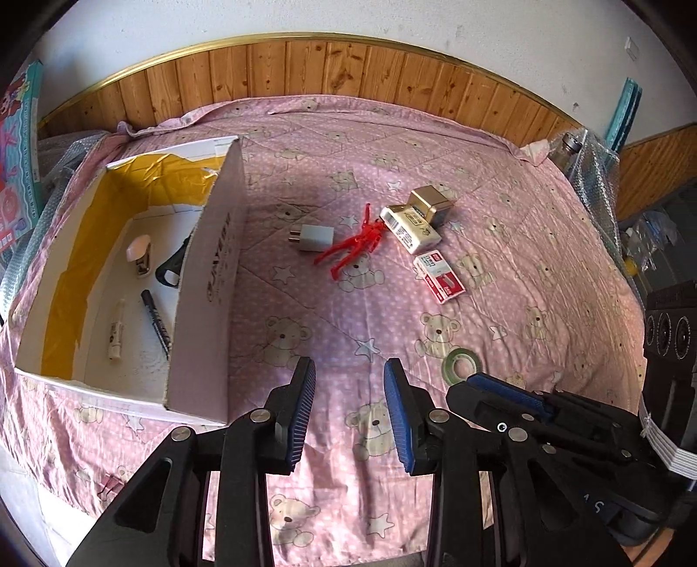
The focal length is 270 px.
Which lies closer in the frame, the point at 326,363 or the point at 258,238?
the point at 326,363

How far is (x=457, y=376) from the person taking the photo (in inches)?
10.68

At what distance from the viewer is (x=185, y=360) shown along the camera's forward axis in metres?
0.149

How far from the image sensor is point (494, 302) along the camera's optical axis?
1.097 feet

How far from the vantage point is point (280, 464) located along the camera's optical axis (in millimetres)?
67

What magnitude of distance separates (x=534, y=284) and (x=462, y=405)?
34.1 centimetres

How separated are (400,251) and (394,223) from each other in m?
0.039

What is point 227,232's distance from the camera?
25.6cm

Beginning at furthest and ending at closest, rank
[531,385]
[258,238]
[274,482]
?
[258,238], [531,385], [274,482]

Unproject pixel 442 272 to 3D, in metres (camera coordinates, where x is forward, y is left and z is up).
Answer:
(0.328, -0.121, 0.030)

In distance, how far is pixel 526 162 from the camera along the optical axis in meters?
0.626

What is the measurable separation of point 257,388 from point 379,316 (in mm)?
155

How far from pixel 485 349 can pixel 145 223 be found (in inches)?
20.62

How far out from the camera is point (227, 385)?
239mm

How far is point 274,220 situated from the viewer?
14.09 inches

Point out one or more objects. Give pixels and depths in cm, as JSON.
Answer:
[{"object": "red clip", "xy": [355, 244], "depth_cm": 34.6}, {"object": "white charger plug", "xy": [310, 238], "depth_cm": 32.5}, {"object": "wooden panel wall", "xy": [349, 66], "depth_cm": 45.6}, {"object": "white pack", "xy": [410, 229], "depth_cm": 33.6}, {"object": "green tape roll", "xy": [462, 364], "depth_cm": 28.0}, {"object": "stapler", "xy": [140, 254], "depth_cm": 26.7}]

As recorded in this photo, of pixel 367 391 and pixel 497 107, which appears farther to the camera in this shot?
pixel 497 107

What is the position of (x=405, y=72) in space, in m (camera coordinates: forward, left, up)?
(0.472, -0.139, 0.543)
